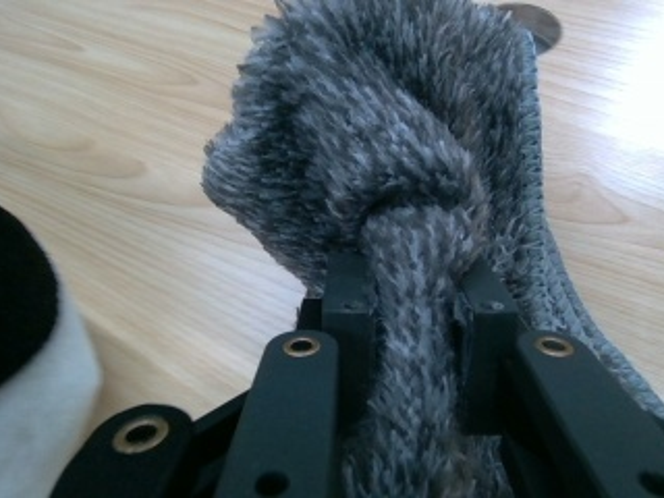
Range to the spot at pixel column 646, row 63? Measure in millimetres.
Roughly 210 millimetres.
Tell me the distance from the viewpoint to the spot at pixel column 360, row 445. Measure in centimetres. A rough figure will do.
Looks like 7 centimetres.
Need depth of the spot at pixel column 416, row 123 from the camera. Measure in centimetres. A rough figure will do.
I'd say 9 centimetres.
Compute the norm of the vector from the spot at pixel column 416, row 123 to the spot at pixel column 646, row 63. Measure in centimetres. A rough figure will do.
Around 20 centimetres, point to point.
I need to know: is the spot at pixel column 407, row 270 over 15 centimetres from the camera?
no
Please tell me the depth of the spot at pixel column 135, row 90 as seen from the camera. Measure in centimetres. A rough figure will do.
Close to 27 centimetres.
